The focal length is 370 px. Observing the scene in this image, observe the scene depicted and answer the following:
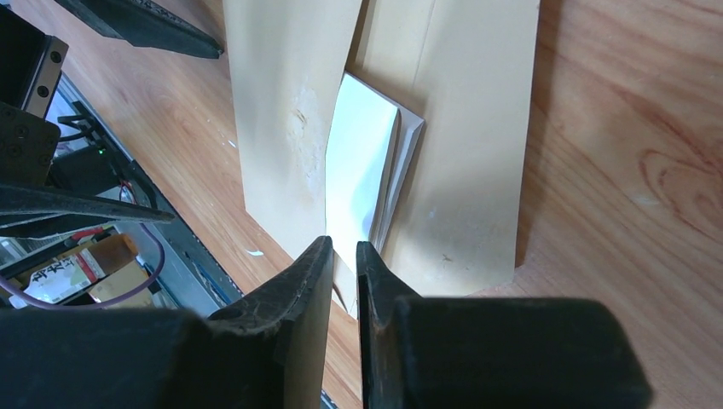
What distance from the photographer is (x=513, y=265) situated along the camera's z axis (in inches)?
4.91

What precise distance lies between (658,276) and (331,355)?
251mm

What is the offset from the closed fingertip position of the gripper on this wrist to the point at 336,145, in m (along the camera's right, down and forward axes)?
(-0.003, -0.042, 0.003)

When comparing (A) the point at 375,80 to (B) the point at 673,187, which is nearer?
(B) the point at 673,187

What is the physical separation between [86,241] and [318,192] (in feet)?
2.892

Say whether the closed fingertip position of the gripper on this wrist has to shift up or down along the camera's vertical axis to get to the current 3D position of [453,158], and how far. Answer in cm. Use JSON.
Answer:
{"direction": "up", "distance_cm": 3.2}

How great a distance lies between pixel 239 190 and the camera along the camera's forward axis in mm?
267

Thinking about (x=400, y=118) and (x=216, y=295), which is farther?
(x=216, y=295)

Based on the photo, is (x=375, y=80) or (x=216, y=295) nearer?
(x=375, y=80)

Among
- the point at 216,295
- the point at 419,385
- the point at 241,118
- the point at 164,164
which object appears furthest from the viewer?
the point at 216,295

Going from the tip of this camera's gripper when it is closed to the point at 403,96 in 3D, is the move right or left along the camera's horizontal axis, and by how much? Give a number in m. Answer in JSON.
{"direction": "right", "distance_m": 0.021}

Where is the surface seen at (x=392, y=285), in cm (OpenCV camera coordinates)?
(0.9, 2.1, 9.3)

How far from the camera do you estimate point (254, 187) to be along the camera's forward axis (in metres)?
0.236

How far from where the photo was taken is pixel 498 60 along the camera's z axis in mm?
96

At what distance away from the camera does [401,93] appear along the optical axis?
12.2cm

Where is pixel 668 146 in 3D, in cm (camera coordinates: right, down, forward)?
(7.1, -1.3, 8.2)

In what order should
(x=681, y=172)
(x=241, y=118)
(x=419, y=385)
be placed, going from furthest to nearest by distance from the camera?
(x=241, y=118), (x=681, y=172), (x=419, y=385)

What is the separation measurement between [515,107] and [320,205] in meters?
0.110

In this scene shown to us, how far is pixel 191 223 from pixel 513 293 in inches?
14.29

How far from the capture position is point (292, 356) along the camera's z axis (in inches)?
2.75

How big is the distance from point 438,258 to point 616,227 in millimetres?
63

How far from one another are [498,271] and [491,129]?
2.08 inches

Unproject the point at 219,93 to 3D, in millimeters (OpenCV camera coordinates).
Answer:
(-82, -65, 217)

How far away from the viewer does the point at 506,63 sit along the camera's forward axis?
95 millimetres

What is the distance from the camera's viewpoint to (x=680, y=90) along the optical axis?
0.251 feet

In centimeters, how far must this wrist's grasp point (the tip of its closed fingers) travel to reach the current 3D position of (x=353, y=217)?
2.0

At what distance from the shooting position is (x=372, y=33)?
11.9cm
